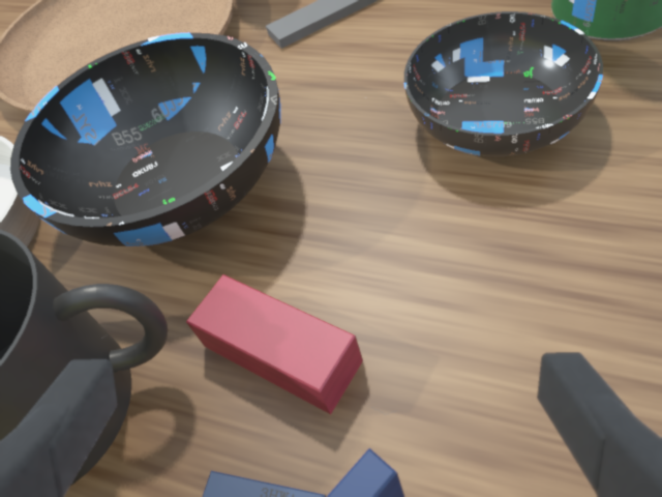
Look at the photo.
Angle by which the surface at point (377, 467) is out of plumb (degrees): 89
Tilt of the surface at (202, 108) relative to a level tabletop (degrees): 42
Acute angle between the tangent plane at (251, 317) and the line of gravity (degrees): 90
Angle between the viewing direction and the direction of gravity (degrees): 38
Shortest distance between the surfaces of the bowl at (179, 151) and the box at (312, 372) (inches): 1.2
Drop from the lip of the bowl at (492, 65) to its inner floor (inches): 1.2
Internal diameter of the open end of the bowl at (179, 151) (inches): 5.5
